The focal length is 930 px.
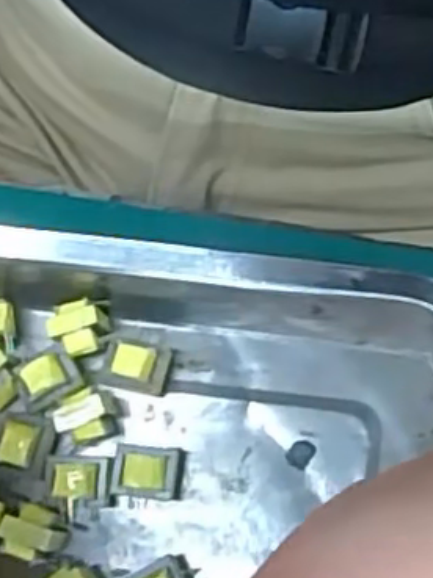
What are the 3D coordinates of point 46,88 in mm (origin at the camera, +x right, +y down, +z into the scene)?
(-84, -101, 475)

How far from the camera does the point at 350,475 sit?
0.30m

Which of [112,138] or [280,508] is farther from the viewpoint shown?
[112,138]

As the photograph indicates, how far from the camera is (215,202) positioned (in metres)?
0.44

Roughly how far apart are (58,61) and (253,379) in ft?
0.72

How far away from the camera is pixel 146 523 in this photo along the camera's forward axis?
31.4cm

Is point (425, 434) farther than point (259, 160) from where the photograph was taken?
No

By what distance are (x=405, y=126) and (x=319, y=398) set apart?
0.502 ft

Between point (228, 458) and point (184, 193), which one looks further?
point (184, 193)

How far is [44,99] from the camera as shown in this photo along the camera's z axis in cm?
47.8

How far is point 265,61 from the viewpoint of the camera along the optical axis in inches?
15.48

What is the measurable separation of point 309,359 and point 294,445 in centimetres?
2.9

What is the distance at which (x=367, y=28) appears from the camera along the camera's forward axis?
0.38 meters

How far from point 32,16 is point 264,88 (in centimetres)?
13.6

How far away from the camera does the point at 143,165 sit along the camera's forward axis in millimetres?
443

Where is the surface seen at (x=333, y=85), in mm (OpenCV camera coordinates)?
(50, -88, 395)

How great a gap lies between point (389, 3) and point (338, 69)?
0.04m

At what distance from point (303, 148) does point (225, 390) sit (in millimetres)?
156

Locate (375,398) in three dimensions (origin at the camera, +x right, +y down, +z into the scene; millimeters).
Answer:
(53, 37, 310)

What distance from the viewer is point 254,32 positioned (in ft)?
1.27

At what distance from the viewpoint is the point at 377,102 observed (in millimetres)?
400
